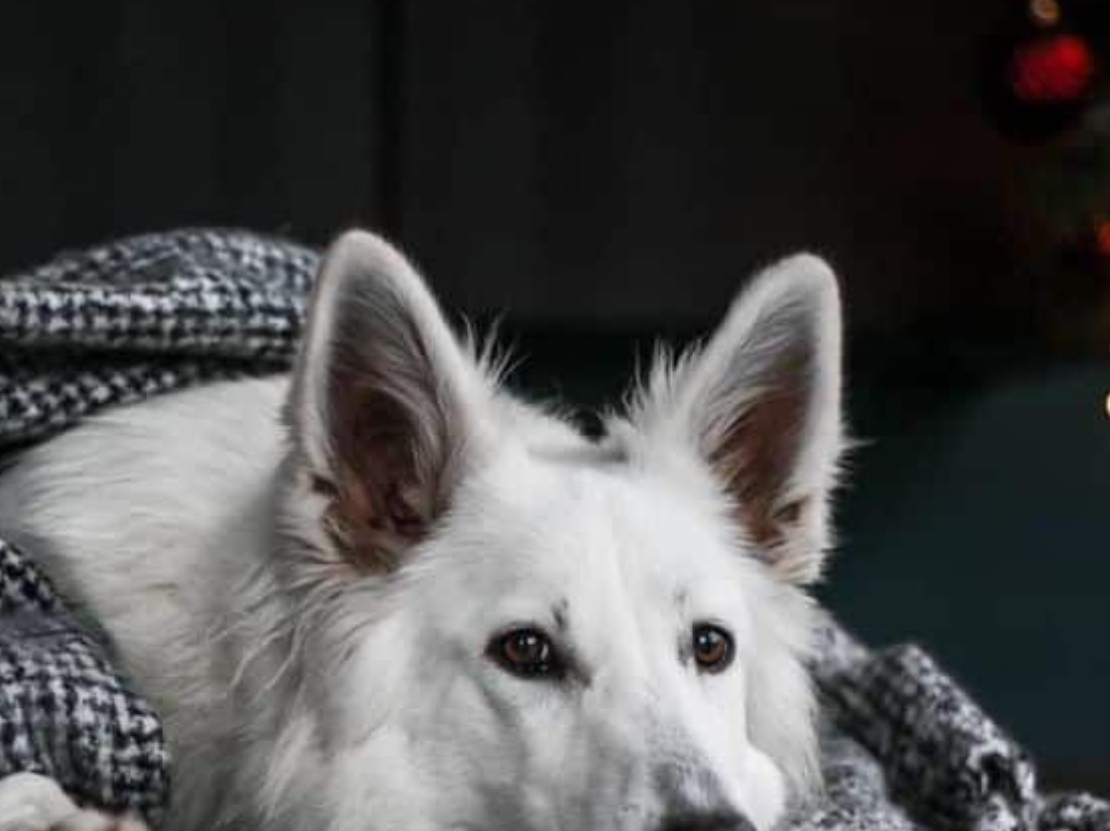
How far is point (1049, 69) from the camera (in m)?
3.51
